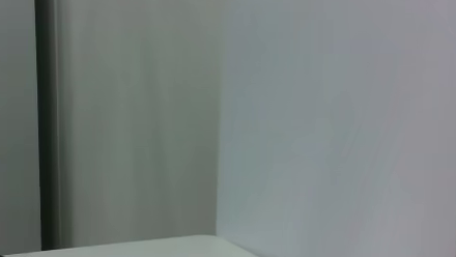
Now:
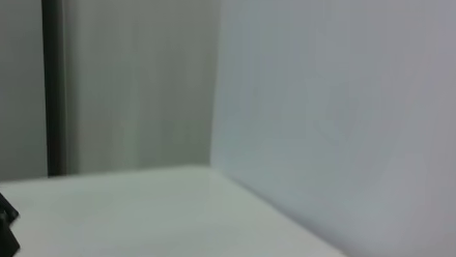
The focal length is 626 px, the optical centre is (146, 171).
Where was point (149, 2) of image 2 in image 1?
[144, 96]
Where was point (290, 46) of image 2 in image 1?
[286, 121]
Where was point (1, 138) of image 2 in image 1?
out of view
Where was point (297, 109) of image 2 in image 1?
[296, 175]
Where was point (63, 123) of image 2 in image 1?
[58, 214]
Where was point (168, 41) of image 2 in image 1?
[163, 131]
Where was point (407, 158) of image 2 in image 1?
[399, 209]
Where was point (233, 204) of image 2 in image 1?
out of view
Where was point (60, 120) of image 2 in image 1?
[55, 212]
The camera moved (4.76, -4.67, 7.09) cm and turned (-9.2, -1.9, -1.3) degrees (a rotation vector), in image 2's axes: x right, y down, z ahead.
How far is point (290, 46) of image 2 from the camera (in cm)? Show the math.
Same point in image 1: (286, 121)
Lens distortion: small
Corrected for the turn = (286, 121) rotated by (9.2, 1.9, 1.3) degrees = (314, 20)
Shift in y = 20 − 46 = -26 px
Pixels from centre = 20 − 171 = -151 px
Depth = (focal length × move down − pixels from centre × move ahead) / shift = (626 × (-4.67) − (-151) × 7.09) / (-26) = (-2923.42 − (-1070.59)) / (-26) = -1852.83 / (-26) = 71.3 cm
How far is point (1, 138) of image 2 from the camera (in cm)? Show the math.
Same point in image 1: out of view, so can't triangulate
Depth by eye ≈ 206.7 cm
